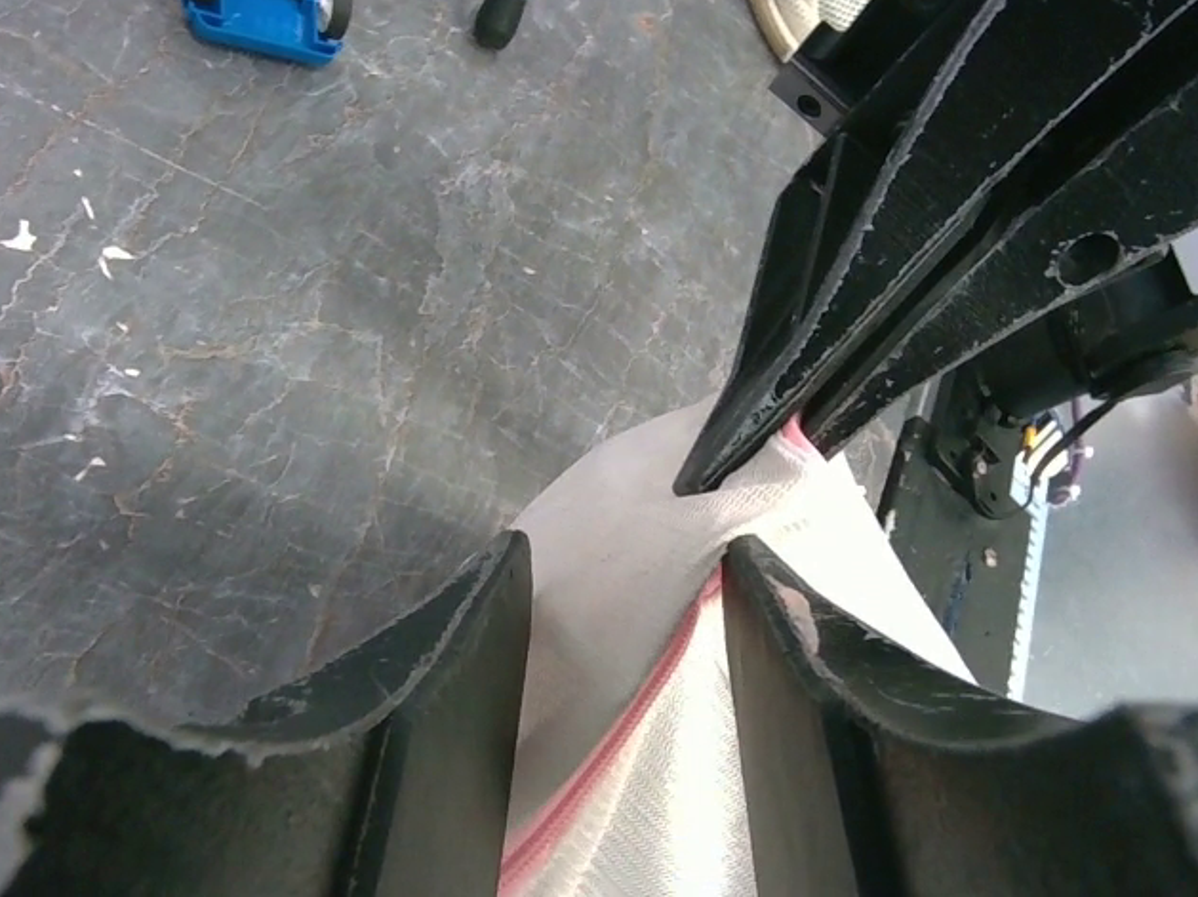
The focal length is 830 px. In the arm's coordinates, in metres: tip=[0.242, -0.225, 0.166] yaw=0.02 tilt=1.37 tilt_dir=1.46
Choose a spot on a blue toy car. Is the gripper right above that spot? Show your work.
Blue toy car: pixel (277, 19)
Spot straight below the gripper: (596, 560)
Offset right in the image ≈ -0.077 m
Offset up in the image ≈ 0.239 m
Image right, in the arm's axes = (cos(yaw), sin(yaw)) = (cos(0.02), sin(0.02)) = (1.000, 0.020)
Image up, in the arm's axes = (-sin(yaw), cos(yaw)) = (-0.020, 1.000)
Move = offset right · image right + offset up · image up = -0.077 · (1.000, 0.020) + 0.239 · (-0.020, 1.000) = (-0.082, 0.237) m
Target = tip + move = (0.242, -0.225) + (-0.082, 0.237) = (0.160, 0.012) m
Distance to move = √((-0.082)² + 0.237²) = 0.251 m
Lined up (within 0.02 m)? 0.251 ≥ 0.02, so no
